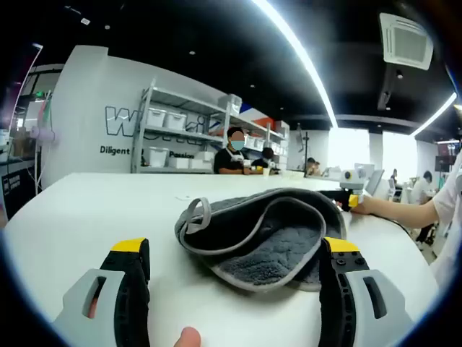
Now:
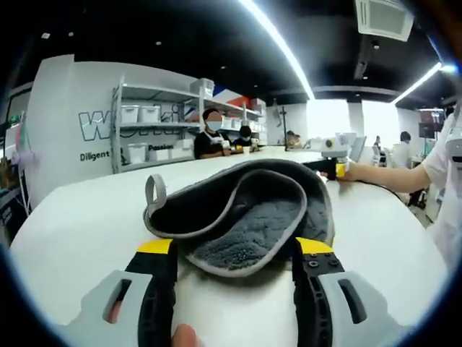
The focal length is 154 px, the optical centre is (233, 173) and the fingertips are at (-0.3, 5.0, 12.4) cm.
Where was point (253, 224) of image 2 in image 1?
[278, 246]
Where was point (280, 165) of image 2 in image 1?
[305, 195]
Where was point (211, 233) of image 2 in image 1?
[238, 251]
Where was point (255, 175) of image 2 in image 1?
[283, 202]
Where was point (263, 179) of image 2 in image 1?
[289, 206]
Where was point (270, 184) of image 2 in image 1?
[294, 211]
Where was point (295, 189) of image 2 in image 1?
[317, 218]
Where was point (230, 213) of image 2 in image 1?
[257, 234]
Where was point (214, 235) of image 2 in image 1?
[240, 252]
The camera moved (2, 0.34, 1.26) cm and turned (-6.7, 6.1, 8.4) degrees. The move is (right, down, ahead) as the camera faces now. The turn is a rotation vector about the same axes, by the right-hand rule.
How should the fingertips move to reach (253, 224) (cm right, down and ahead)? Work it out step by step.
Same point in image 1: (278, 246)
Lens distortion: too large to triangulate
Depth by eye ≈ 13.1 cm
Right of the camera ≈ 1.7 cm
Down from the camera ≈ 4.5 cm
From the fingertips = (right, down, depth) - fingertips = (1.7, 4.5, 13.1) - (-0.3, 5.0, 12.4) = (2.0, -0.5, 0.7) cm
If I closed now, would that point be between the fingertips? maybe
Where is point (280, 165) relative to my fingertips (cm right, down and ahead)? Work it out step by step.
Same point in image 1: (305, 195)
Lens distortion: small
With the camera's turn undone = (305, 195) rotated by (6.7, -6.1, -8.4) degrees = (287, 167)
Disparity in x = 287 - 280 = 7 px, too small to triangulate
Depth by eye ≈ 17.4 cm
Right of the camera = (x - centre x) * depth / focal length = (280 - 233) * 17.4 / 154 = 5.3 cm
Down from the camera = (y - centre y) * depth / focal length = (165 - 173) * 17.4 / 154 = -0.9 cm
From the fingertips = (right, down, depth) - fingertips = (5.3, -0.9, 17.4) - (-0.3, 5.0, 12.4) = (5.6, -5.9, 5.0) cm
If I closed now, would that point be between the fingertips? no
